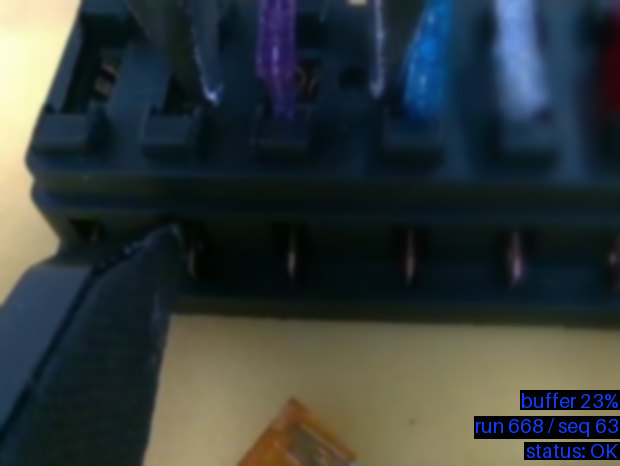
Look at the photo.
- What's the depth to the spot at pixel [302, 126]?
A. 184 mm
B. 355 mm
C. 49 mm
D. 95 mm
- D. 95 mm
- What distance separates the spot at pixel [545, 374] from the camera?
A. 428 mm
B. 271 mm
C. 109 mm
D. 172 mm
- C. 109 mm
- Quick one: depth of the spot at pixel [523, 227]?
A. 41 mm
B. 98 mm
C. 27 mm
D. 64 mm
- B. 98 mm
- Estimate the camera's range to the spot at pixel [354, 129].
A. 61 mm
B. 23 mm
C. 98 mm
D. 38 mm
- C. 98 mm
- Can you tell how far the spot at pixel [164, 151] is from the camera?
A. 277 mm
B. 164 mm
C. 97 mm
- C. 97 mm
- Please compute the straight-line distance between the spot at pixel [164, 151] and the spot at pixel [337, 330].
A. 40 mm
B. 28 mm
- A. 40 mm
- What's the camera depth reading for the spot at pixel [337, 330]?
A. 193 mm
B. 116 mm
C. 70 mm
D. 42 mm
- B. 116 mm
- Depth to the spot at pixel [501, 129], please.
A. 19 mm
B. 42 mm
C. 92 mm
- C. 92 mm
